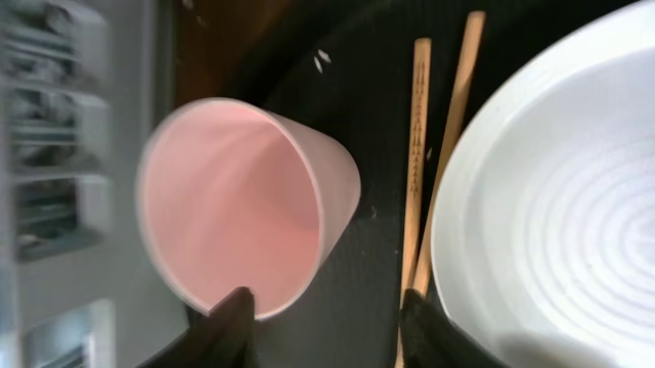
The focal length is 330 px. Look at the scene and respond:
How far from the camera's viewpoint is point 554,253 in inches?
5.98

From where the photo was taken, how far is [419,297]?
3.31 inches

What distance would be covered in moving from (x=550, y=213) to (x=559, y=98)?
0.051 meters

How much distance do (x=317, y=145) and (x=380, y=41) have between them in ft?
0.252

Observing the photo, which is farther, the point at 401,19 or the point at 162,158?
the point at 401,19

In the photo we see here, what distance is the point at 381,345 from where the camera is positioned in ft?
0.623

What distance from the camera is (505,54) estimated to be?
150 millimetres

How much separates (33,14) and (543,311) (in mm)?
265

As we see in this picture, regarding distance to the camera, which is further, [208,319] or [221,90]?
[221,90]

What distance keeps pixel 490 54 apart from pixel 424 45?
0.099 ft

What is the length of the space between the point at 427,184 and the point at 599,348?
0.106 m

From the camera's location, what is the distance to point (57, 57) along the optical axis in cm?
15.3

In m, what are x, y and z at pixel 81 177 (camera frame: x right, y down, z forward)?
(-0.126, -0.003, 0.171)

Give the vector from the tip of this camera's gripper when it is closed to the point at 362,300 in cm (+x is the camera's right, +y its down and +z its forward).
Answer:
(2.2, 3.2, 9.6)

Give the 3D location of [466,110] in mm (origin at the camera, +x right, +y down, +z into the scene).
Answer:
(67, -34, 158)

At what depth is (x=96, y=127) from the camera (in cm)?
17.0

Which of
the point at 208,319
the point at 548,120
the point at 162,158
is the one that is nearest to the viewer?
the point at 208,319

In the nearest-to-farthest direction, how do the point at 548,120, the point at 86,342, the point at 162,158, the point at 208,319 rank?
the point at 208,319, the point at 162,158, the point at 548,120, the point at 86,342

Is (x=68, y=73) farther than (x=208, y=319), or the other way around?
(x=68, y=73)

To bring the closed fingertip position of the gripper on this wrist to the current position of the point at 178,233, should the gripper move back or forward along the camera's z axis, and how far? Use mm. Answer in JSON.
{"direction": "forward", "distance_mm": 36}

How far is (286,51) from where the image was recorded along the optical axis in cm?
18.1

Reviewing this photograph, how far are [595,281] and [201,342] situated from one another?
0.551ft

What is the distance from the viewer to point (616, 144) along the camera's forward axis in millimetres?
138

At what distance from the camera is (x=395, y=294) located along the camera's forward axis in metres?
0.183

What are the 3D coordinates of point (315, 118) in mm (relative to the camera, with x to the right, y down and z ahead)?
(-5, -37, 187)

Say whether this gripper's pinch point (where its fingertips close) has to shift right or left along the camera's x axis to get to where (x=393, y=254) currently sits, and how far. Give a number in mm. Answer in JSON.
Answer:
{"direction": "right", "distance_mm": 38}

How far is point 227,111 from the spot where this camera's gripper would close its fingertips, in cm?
7.2
